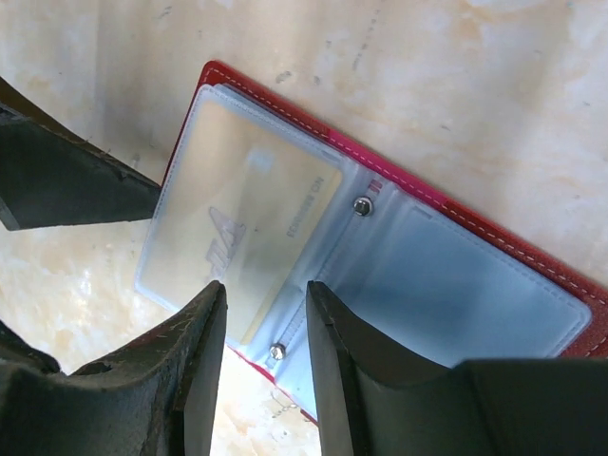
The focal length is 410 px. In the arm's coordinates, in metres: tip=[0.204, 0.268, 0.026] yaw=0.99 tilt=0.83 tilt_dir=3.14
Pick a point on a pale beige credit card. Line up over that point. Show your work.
Pale beige credit card: at (249, 189)
Going straight down, the gripper lands at: (281, 279)
Error right in the picture ≈ -0.013 m
Error up in the picture ≈ 0.034 m
Picture right, in the arm's axes = (cos(yaw), sin(yaw)) = (cos(0.99), sin(0.99)) = (0.549, 0.836)
Picture up, in the arm's axes = (-sin(yaw), cos(yaw)) = (-0.836, 0.549)
Move = error right * picture right + error up * picture up = -0.013 * (0.549, 0.836) + 0.034 * (-0.836, 0.549) = (-0.036, 0.008) m
Goal = tip + move = (0.204, 0.268) + (-0.036, 0.008) = (0.168, 0.276) m
Distance to move = sqrt((-0.036)^2 + 0.008^2) = 0.037 m
Lined up to begin with (within 0.02 m)? 0.037 >= 0.02, so no
